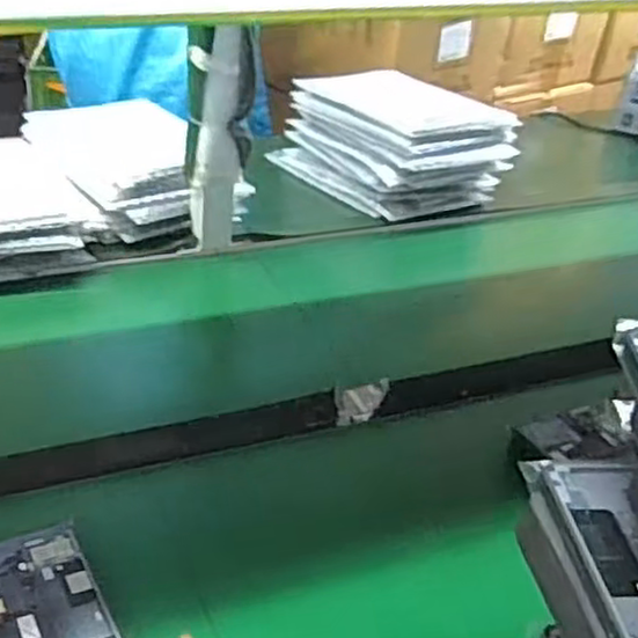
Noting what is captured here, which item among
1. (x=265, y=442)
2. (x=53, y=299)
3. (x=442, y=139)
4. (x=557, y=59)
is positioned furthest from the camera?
(x=557, y=59)

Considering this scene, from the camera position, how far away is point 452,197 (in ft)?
3.871

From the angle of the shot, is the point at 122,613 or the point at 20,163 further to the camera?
the point at 20,163

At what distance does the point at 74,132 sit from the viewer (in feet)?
3.602

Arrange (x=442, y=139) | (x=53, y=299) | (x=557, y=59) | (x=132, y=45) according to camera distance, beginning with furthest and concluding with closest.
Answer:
(x=557, y=59) → (x=132, y=45) → (x=442, y=139) → (x=53, y=299)

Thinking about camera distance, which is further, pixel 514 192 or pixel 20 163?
pixel 514 192

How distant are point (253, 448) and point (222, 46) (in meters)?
0.431

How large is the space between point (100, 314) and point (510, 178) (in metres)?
1.147

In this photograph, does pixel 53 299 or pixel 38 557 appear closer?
pixel 38 557

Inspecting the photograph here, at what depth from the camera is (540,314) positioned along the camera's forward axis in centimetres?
119.5

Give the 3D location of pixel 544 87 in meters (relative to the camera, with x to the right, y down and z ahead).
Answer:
(0.461, -0.473, 1.798)

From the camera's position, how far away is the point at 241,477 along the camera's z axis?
2.249ft

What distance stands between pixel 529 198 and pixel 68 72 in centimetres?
101.0

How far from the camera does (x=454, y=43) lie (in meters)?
1.528

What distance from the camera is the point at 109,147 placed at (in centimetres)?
105.6

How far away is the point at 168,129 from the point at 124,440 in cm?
56.4

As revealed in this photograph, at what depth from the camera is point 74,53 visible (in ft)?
4.307

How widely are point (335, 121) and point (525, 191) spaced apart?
79.9 centimetres

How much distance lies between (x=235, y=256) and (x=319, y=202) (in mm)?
242

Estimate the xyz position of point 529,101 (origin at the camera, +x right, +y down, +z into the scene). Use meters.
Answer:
(0.416, -0.430, 1.732)

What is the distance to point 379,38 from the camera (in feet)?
4.732

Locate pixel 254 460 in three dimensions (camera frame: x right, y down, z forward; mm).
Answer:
(-58, 125, 694)

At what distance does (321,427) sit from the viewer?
2.362 ft
